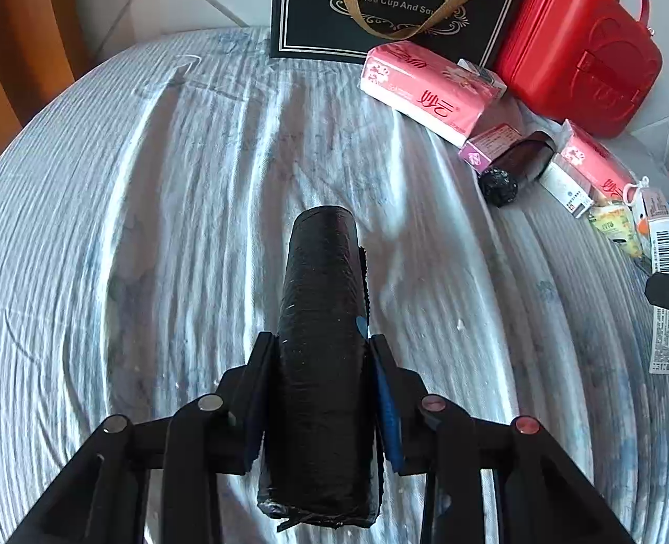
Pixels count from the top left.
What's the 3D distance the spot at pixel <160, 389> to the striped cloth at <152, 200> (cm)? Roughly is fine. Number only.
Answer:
13
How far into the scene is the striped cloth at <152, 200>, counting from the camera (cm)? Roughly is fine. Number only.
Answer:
20
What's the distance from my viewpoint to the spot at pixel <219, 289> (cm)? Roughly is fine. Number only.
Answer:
18
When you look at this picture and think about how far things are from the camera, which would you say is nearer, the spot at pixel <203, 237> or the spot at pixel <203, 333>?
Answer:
spot at pixel <203, 333>
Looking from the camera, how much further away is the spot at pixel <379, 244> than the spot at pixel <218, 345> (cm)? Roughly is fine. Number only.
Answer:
5
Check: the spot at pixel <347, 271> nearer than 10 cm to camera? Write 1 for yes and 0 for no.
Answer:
0
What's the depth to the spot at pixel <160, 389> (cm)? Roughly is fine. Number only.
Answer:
14
